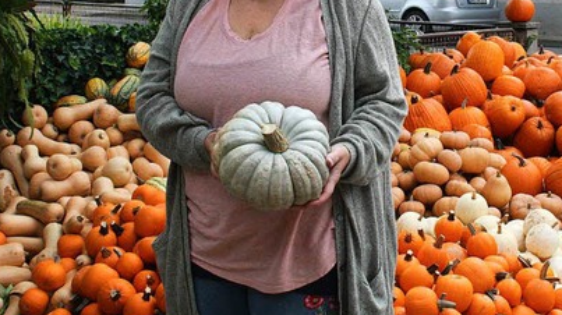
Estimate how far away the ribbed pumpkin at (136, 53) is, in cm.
673.4
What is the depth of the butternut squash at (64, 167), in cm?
529.3
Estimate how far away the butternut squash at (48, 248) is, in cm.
477.0
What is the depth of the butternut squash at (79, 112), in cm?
593.8
